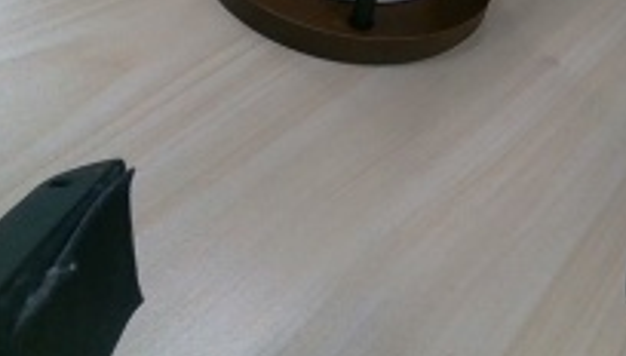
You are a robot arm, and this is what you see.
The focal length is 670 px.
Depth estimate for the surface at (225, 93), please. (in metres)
0.199

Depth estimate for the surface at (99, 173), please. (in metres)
0.090

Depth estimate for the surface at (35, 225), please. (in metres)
0.076

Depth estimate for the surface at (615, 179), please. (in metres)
0.204

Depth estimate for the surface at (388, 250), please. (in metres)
0.172

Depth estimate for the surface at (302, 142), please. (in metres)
0.191

